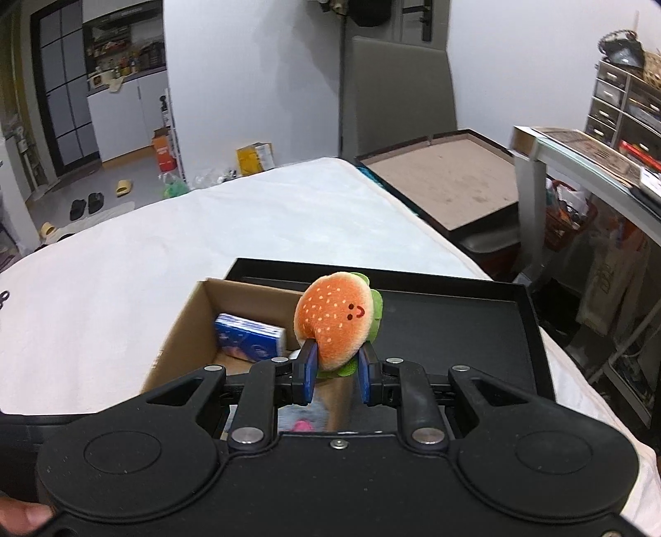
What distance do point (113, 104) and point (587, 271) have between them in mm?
3062

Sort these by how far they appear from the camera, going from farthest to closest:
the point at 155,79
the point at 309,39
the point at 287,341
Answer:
the point at 155,79 → the point at 309,39 → the point at 287,341

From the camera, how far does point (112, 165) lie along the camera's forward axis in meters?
2.02

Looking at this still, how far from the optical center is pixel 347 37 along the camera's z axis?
1.26m

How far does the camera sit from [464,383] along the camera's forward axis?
7.9 centimetres

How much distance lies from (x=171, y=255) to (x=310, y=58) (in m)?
1.38

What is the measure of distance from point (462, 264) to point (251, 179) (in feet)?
1.65

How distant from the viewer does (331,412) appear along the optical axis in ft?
0.67

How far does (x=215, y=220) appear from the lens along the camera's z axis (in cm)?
55.7

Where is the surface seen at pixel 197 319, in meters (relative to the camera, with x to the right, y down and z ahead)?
(-0.137, 0.046, 0.275)

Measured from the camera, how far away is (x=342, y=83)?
1472 millimetres

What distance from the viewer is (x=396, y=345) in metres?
0.35

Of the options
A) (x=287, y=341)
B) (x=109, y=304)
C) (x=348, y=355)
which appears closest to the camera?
(x=348, y=355)

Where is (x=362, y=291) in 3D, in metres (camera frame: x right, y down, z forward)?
(0.011, 0.009, 0.139)

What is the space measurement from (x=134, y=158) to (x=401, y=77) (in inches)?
93.25

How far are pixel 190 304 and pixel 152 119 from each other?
2586 mm

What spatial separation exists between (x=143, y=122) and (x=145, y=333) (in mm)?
2500

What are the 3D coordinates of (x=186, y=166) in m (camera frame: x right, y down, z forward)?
(-0.780, -0.546, 1.378)

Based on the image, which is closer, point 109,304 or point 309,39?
point 109,304

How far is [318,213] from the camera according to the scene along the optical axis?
56.1cm

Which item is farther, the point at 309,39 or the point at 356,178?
the point at 309,39

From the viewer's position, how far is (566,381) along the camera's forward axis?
29.0cm

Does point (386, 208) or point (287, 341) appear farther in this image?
point (386, 208)
